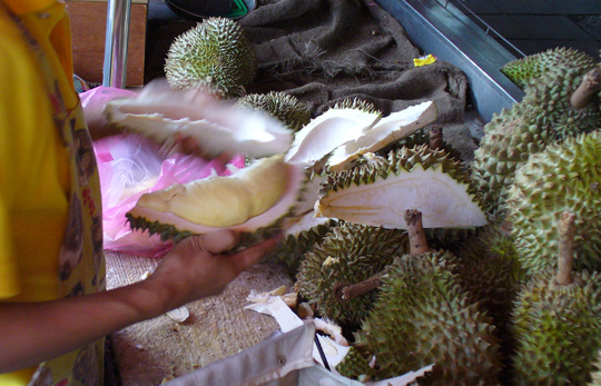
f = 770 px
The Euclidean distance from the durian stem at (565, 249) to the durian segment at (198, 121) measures 469 mm.
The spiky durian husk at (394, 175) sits 1118 mm from the camera.
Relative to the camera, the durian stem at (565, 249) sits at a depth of 902 mm.
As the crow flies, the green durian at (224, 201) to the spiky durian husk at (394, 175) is 318 mm.
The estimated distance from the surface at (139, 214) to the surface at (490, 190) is 538 mm.
